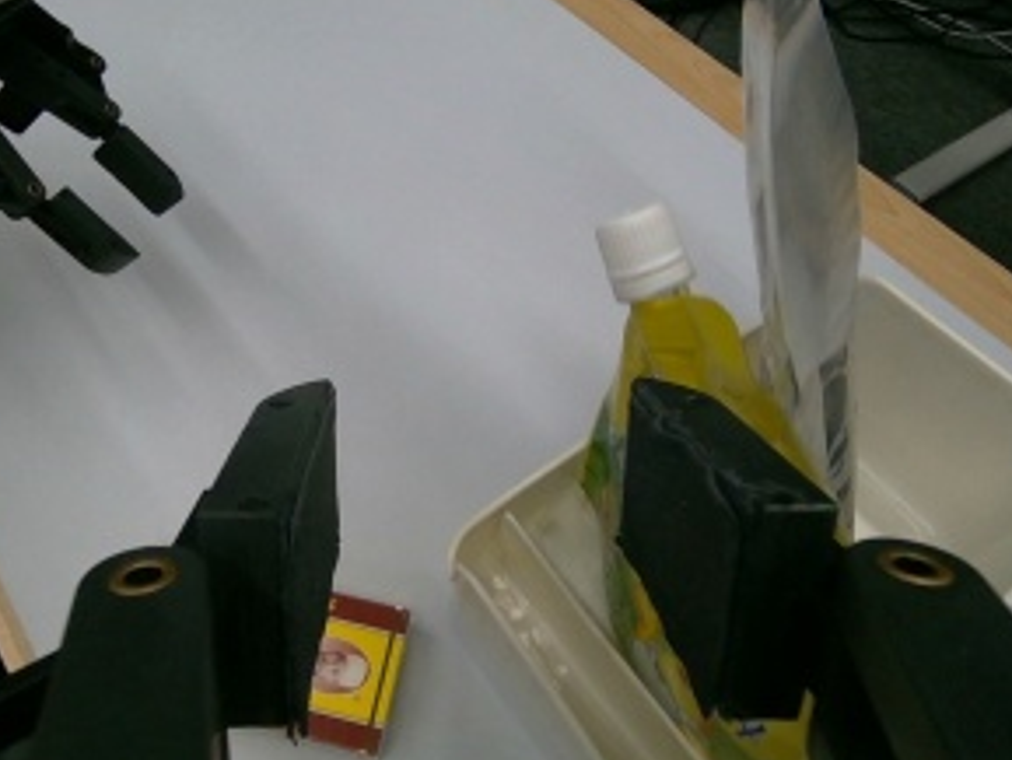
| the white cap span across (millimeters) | 18 |
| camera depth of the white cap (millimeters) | 192 |
